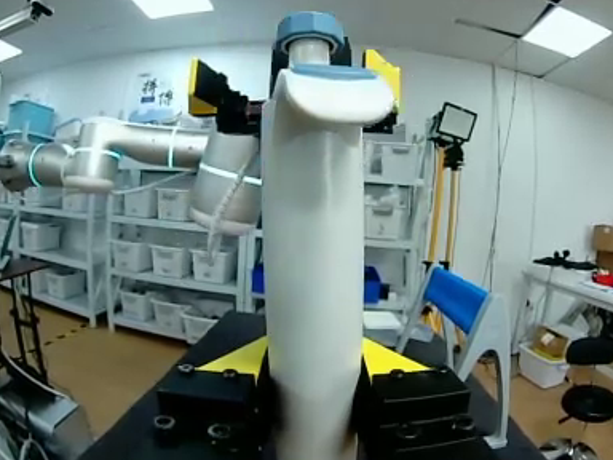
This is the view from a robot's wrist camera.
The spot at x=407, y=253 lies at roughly 2.62 metres from the camera.
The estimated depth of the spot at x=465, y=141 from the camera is 1.96 metres.
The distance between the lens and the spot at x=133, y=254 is 2.33 metres.
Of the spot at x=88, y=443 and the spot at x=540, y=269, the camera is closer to the spot at x=88, y=443.
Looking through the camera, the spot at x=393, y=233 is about 2.14 metres away.
